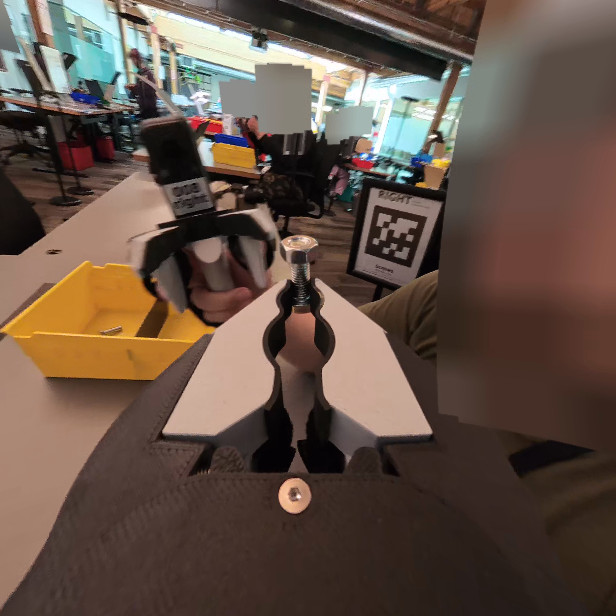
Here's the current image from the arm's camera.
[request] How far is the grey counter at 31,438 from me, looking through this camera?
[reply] about 34.3 centimeters
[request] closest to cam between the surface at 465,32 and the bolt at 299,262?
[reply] the bolt at 299,262
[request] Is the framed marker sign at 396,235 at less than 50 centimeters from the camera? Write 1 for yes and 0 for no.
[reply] 0
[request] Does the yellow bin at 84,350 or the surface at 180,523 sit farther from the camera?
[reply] the yellow bin at 84,350
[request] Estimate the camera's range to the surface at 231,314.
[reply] about 25.8 centimeters
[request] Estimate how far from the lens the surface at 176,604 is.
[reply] about 3.9 centimeters
